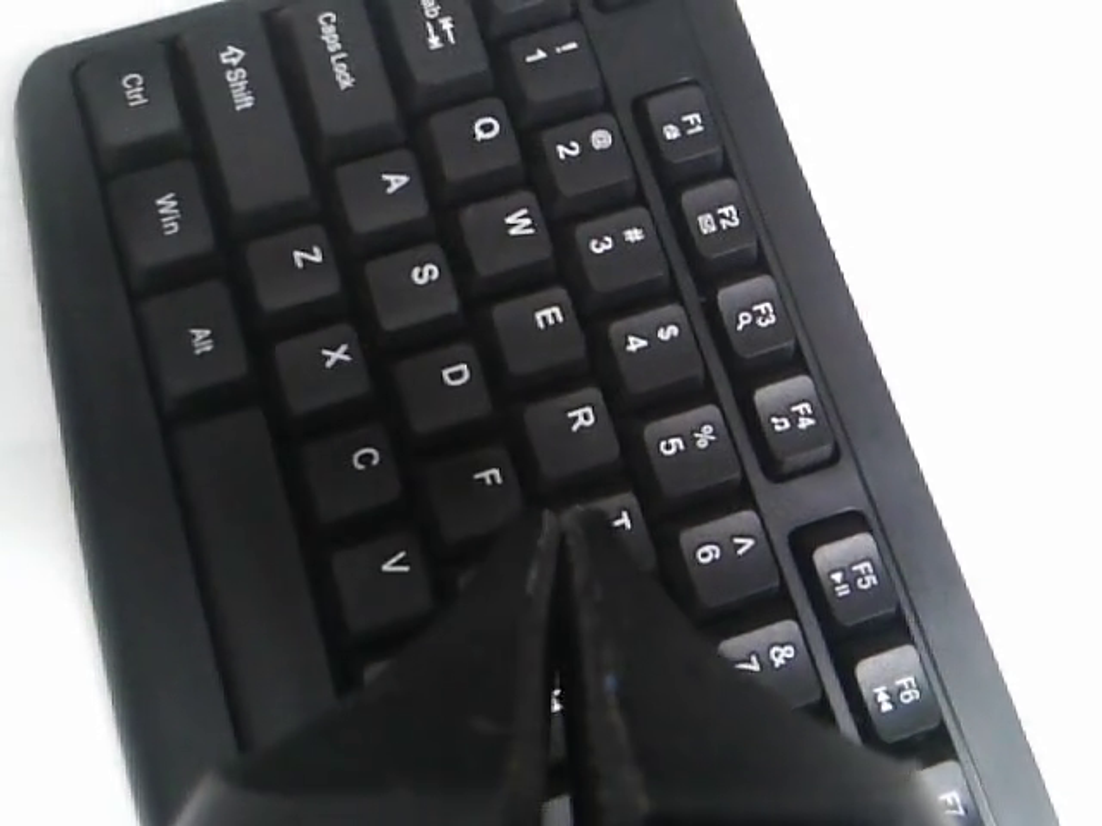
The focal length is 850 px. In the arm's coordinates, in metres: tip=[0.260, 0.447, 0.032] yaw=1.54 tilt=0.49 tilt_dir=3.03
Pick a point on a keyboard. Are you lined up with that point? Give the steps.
Keyboard: at (403, 274)
Where the gripper would land: (549, 595)
Offset right in the picture: about -0.027 m
Offset up in the picture: about 0.056 m
Picture right, in the arm's axes = (cos(yaw), sin(yaw)) = (cos(1.54), sin(1.54)) = (0.031, 1.000)
Picture up, in the arm's axes = (-sin(yaw), cos(yaw)) = (-1.000, 0.031)
Move = offset right * picture right + offset up * picture up = -0.027 * (0.031, 1.000) + 0.056 * (-1.000, 0.031) = (-0.057, -0.025) m
Goal = tip + move = (0.260, 0.447) + (-0.057, -0.025) = (0.203, 0.422) m
Length of the move = sqrt((-0.057)^2 + (-0.025)^2) = 0.062 m
Lined up (within 0.02 m)? 0.062 >= 0.02, so no
